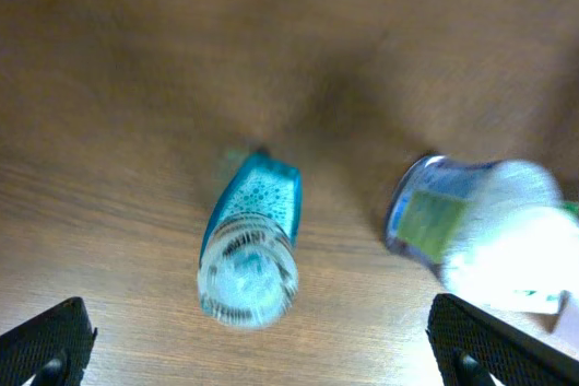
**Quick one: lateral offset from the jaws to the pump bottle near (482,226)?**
11.0 centimetres to the right.

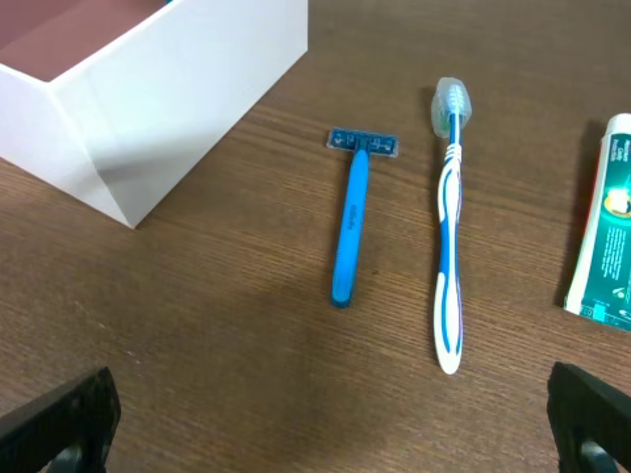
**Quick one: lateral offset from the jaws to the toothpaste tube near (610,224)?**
15.1 centimetres to the right.

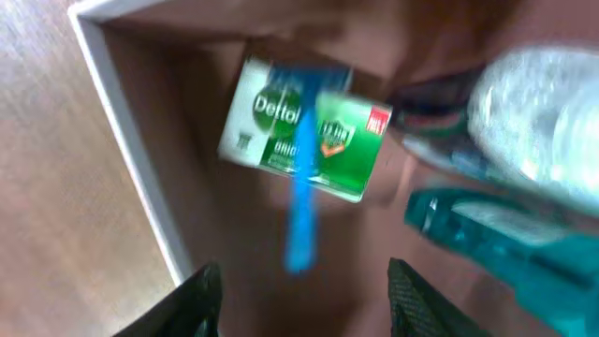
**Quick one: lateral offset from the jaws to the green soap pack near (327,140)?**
1.6 centimetres to the right.

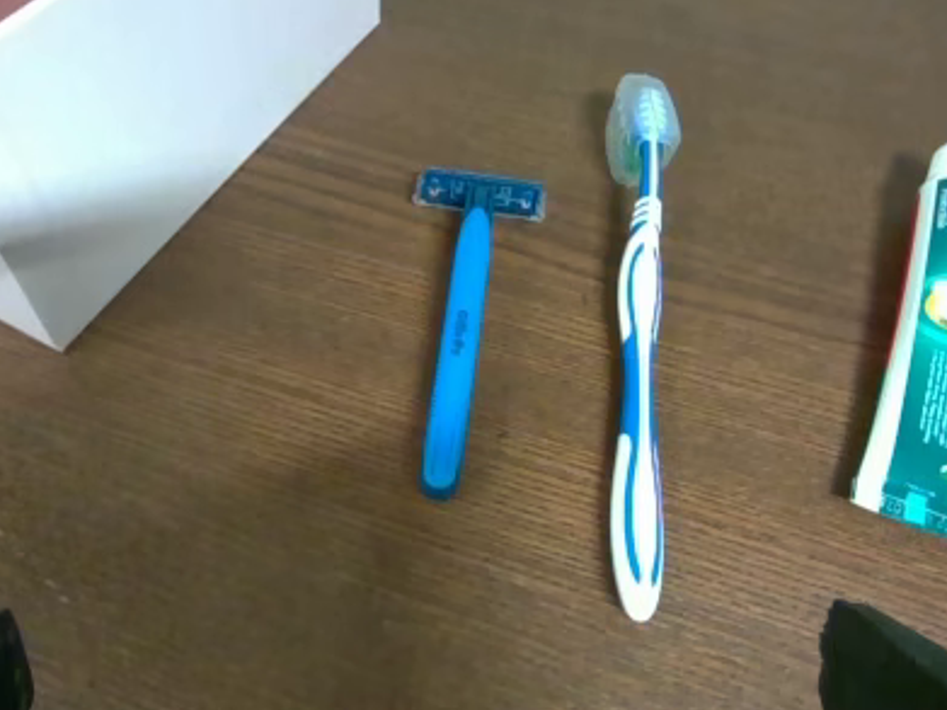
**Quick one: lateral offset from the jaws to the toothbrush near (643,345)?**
6.8 centimetres to the right.

